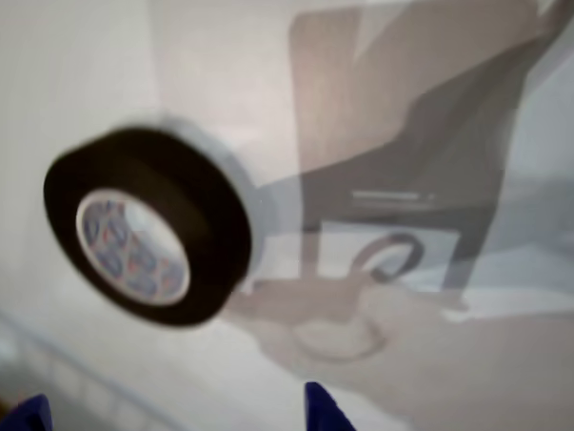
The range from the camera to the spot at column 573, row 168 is 88 millimetres.
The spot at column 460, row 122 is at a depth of 93 millimetres.
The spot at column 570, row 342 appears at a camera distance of 114 millimetres.
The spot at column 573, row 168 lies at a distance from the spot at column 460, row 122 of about 32 millimetres.
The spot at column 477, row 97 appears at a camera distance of 89 millimetres.
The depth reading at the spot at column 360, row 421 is 188 millimetres.
